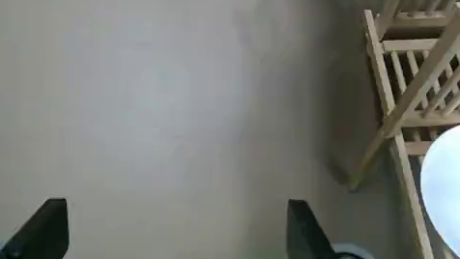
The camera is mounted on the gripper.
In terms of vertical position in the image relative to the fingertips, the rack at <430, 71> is further up.
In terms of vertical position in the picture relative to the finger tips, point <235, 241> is further down.
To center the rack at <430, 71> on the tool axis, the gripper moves 23.1 centimetres right and 3.7 centimetres up.
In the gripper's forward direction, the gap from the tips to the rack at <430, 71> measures 21.9 centimetres.
